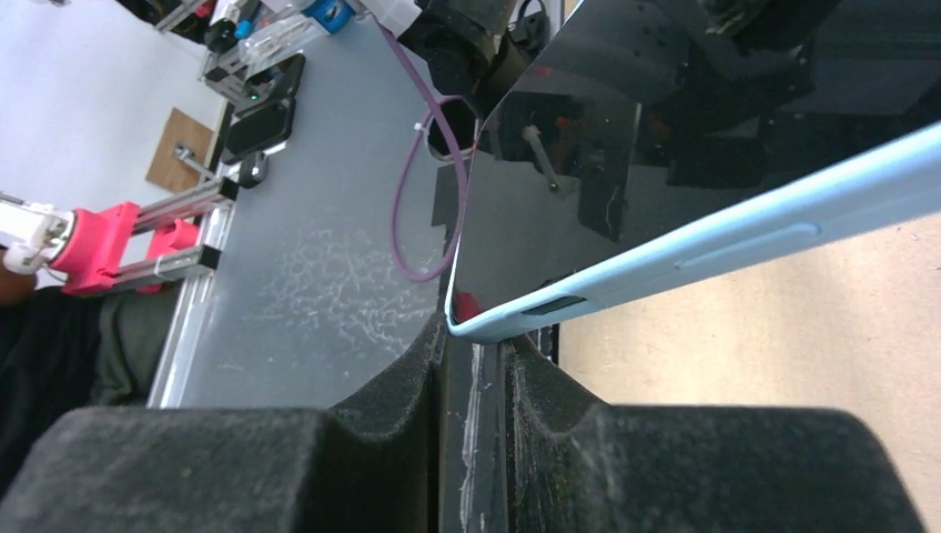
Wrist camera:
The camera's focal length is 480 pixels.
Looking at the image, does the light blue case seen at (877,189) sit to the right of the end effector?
Yes

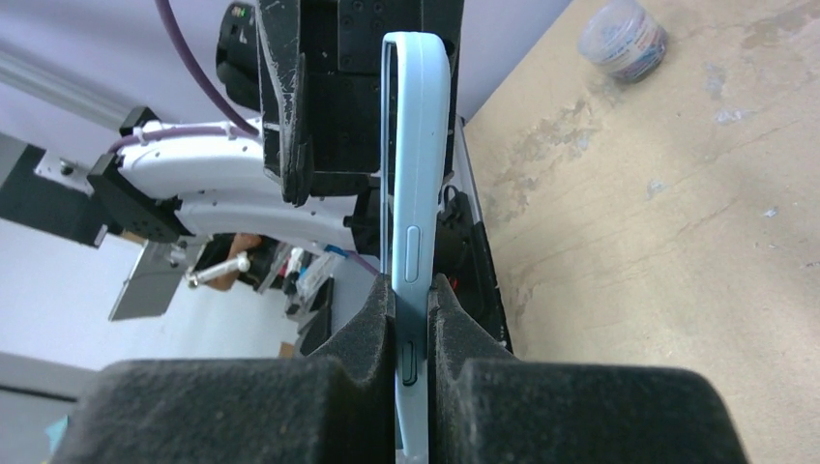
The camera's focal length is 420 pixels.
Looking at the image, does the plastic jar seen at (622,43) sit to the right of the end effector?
Yes

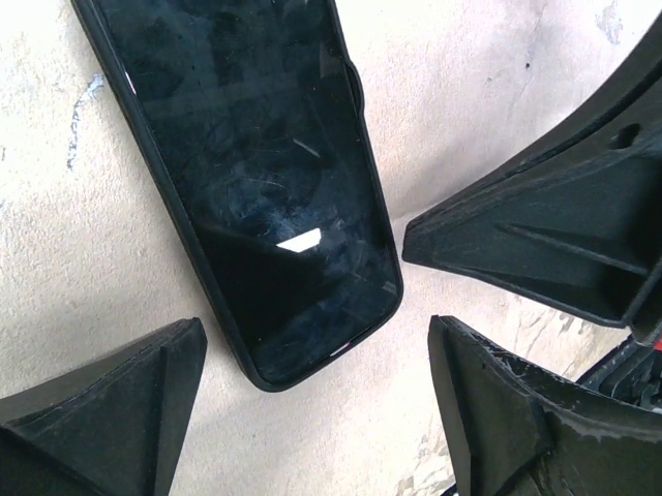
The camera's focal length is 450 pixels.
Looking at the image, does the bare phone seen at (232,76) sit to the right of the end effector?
No

